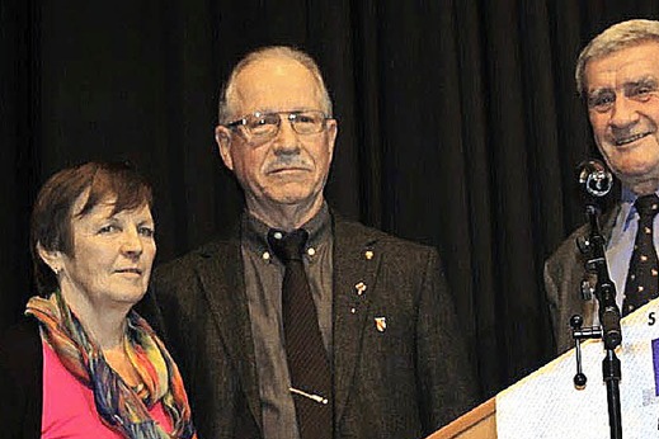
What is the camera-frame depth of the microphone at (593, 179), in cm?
247.1
